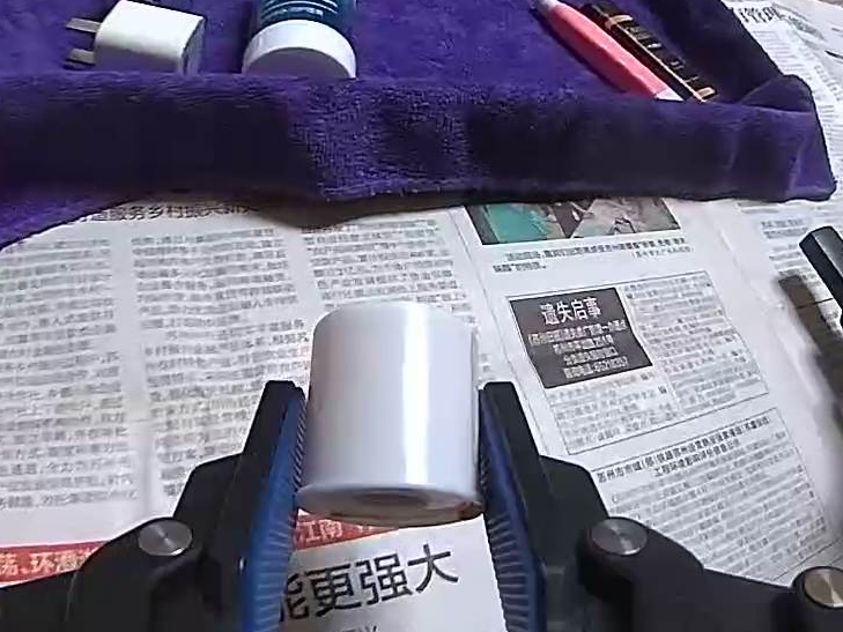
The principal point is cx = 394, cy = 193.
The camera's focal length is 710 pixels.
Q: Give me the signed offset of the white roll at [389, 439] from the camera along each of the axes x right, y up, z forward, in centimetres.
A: (0.0, -3.1, 9.9)
